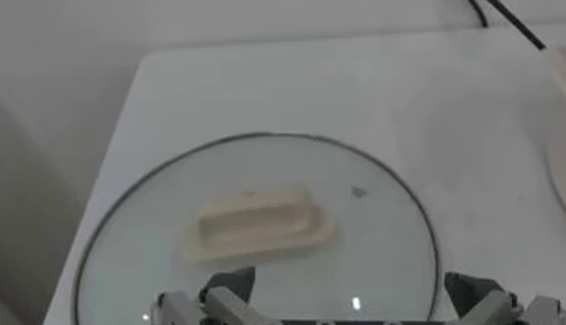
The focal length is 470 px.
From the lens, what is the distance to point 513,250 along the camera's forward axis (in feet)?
1.167

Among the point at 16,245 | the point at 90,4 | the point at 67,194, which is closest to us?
the point at 90,4

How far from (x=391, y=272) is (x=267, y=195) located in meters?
0.110

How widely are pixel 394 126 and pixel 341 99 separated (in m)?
0.071

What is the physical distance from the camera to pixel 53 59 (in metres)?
0.623

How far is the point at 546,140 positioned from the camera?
1.452ft

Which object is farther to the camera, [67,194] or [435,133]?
[67,194]

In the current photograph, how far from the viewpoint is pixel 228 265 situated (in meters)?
0.358

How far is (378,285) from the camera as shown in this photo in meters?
0.339

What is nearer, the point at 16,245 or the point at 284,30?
the point at 284,30

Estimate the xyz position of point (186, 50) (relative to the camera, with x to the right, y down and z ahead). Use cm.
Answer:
(-12.2, -14.2, 61.1)

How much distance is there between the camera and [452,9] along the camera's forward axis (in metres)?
0.593

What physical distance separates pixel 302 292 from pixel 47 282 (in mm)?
776

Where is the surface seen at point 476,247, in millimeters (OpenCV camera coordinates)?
(155, 68, 361)

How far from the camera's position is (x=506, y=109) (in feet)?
1.582

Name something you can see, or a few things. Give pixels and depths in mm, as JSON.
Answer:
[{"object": "lid", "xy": [251, 237], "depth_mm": 341}]

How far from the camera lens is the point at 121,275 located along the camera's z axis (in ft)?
1.192

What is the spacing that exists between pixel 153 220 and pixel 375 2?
38.2cm
